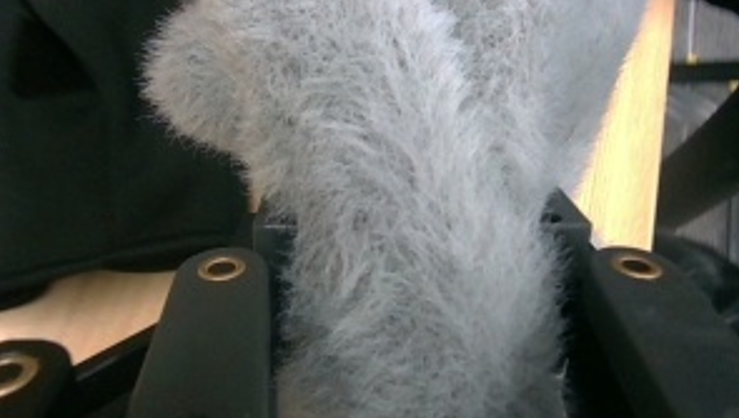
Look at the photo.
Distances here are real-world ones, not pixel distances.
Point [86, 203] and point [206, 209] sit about 3 centimeters from each other.
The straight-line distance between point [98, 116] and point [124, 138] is 1 centimeter.
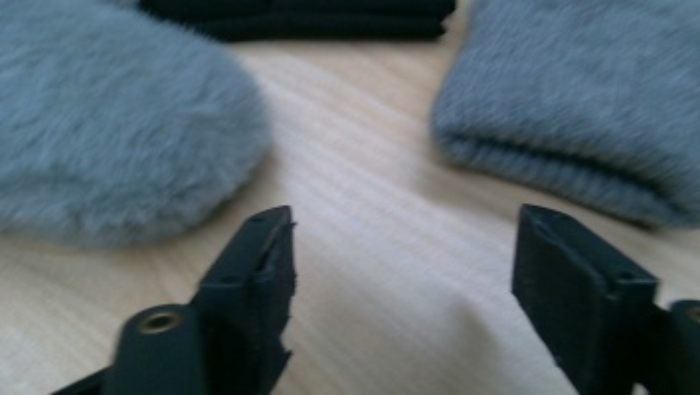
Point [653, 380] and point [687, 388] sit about 1 centimeter from each other.
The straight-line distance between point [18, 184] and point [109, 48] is 4 centimeters.
